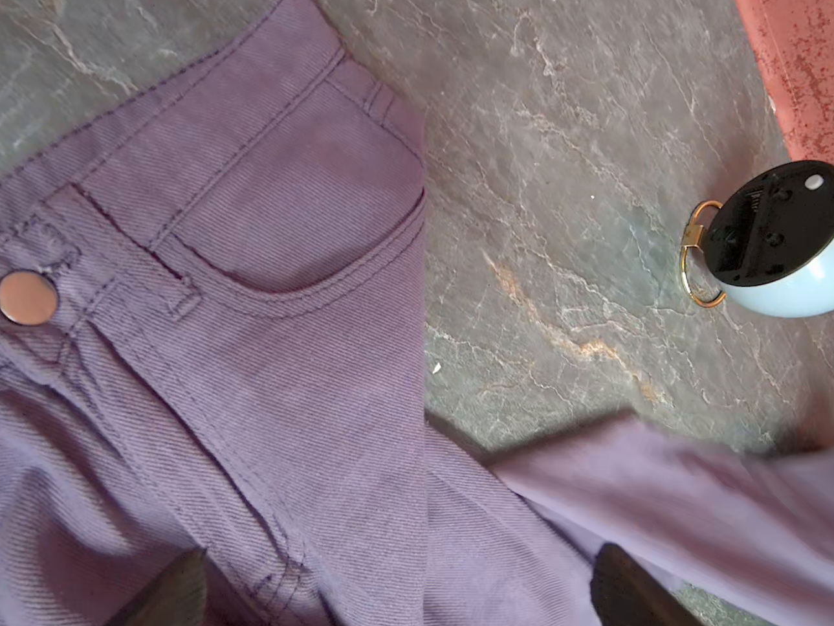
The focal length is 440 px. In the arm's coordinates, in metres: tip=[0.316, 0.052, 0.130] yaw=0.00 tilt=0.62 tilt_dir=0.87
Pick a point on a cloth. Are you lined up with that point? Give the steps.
Cloth: at (9, 466)
Where the gripper would land, going straight down: (295, 449)
Error right in the picture ≈ -0.099 m
Error up in the picture ≈ 0.003 m
Picture right, in the arm's axes = (cos(yaw), sin(yaw)) = (cos(0.00), sin(0.00)) = (1.000, 0.000)
Picture up, in the arm's axes = (-sin(yaw), cos(yaw)) = (0.000, 1.000)
Move = error right × picture right + error up × picture up = -0.099 × (1.000, 0.000) + 0.003 × (0.000, 1.000) = (-0.099, 0.003) m
Goal = tip + move = (0.316, 0.052) + (-0.099, 0.003) = (0.217, 0.055) m
Length of the move = √((-0.099)² + 0.003²) = 0.099 m
Lined up (within 0.02 m)? 0.099 ≥ 0.02, so no
